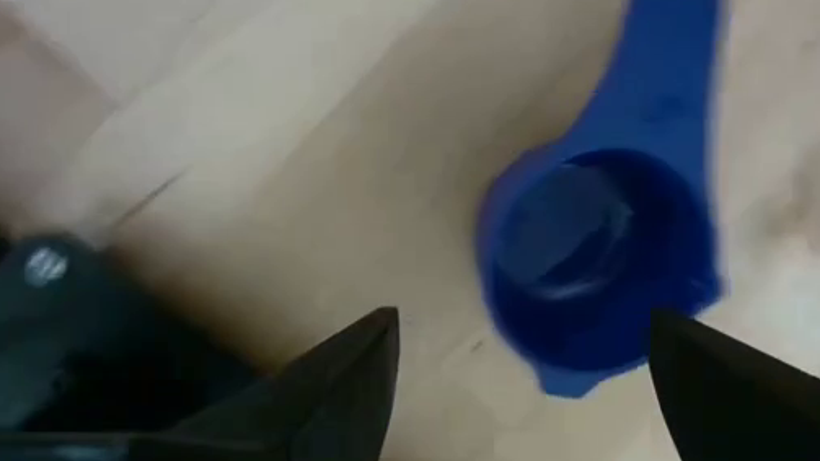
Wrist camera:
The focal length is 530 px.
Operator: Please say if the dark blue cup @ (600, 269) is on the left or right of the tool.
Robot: right
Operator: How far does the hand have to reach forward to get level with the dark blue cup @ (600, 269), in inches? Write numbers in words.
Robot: three inches
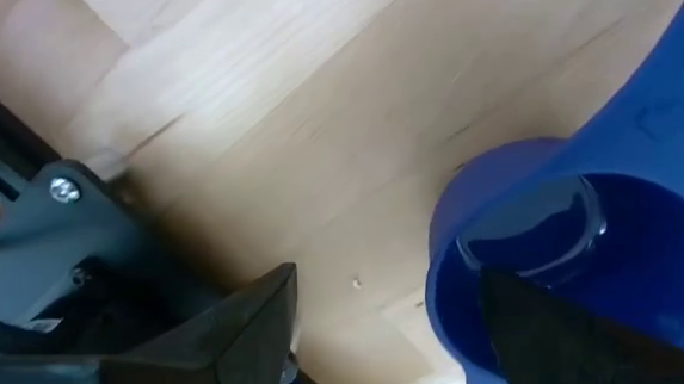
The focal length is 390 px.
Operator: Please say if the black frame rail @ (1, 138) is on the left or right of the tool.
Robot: left
